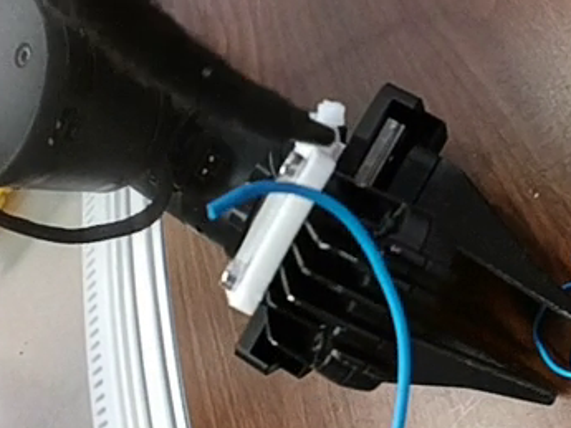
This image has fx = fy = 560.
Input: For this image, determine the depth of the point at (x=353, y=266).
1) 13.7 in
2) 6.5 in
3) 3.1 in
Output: 2
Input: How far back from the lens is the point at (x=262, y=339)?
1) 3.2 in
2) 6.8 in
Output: 2
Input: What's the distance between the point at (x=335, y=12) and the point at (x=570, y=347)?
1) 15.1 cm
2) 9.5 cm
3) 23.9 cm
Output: 3
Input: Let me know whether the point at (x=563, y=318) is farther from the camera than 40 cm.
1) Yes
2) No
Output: 2
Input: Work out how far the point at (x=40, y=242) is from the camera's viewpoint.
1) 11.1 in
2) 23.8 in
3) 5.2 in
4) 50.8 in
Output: 2
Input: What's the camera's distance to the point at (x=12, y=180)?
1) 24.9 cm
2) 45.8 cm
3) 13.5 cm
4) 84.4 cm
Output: 3
